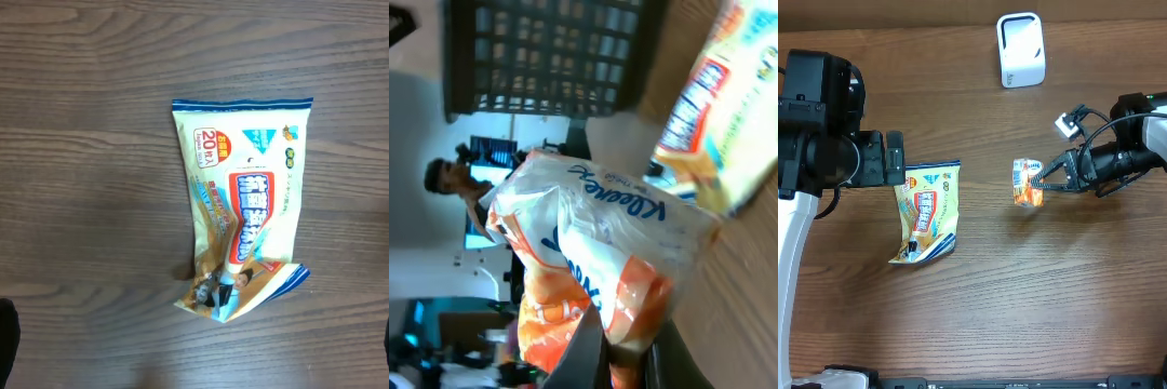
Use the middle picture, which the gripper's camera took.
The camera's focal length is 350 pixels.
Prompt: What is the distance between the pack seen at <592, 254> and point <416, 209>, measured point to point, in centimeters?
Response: 376.4

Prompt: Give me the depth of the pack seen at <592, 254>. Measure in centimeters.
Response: 6.7

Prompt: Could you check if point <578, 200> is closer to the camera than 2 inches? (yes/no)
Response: No

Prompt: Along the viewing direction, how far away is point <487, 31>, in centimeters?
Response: 44.7

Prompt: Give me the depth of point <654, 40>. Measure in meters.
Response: 0.494

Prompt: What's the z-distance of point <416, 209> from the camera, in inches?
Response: 137.6

